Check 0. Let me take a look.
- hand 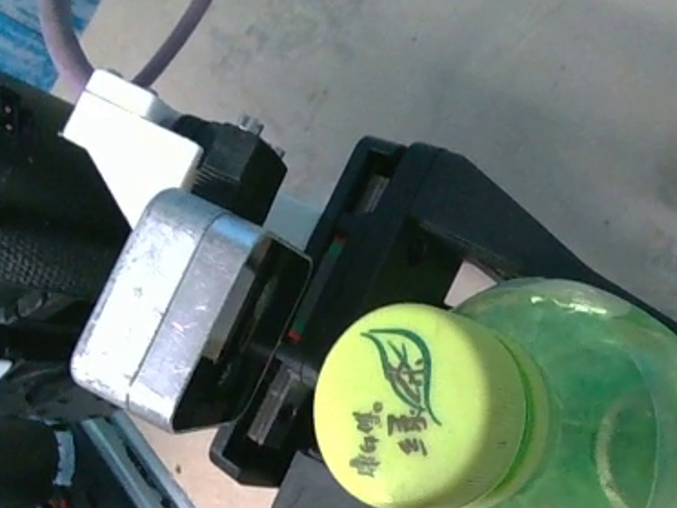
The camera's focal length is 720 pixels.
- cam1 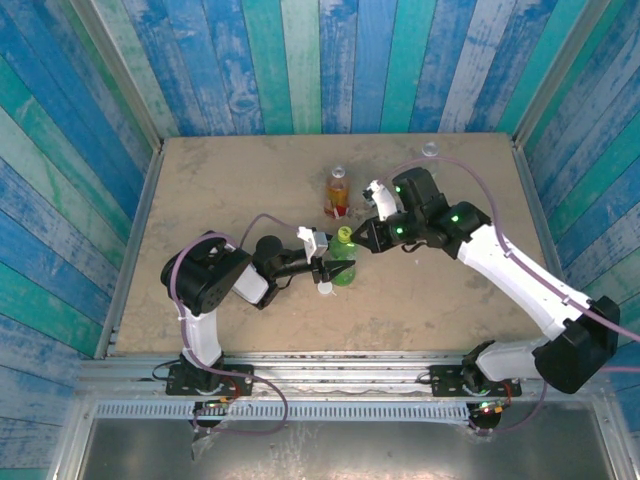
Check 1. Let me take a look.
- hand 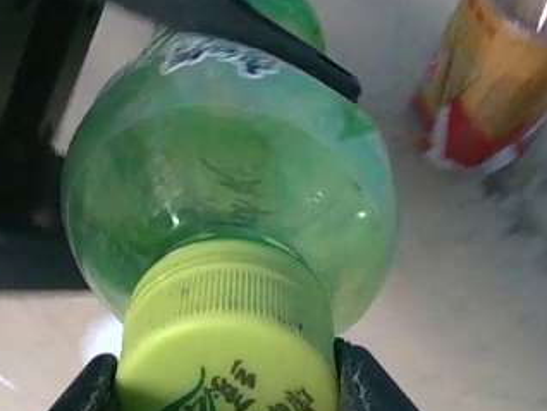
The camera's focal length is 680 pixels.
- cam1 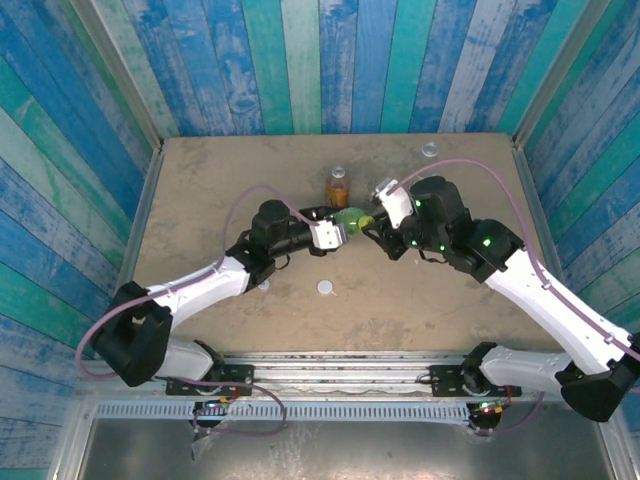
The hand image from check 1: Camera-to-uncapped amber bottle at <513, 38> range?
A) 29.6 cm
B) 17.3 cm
A)
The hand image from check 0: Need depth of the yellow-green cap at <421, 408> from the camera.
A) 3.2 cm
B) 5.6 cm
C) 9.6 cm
C)
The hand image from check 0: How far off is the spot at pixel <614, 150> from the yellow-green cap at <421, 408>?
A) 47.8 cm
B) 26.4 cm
B)
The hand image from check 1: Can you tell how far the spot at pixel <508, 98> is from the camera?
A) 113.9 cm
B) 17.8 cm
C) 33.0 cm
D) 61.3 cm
C)
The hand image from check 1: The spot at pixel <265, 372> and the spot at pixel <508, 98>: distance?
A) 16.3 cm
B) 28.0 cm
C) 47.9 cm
B)
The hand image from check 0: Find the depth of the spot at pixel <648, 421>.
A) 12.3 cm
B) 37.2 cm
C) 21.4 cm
A)
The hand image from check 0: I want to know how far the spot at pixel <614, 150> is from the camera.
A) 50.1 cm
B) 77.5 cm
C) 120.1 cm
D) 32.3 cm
D)
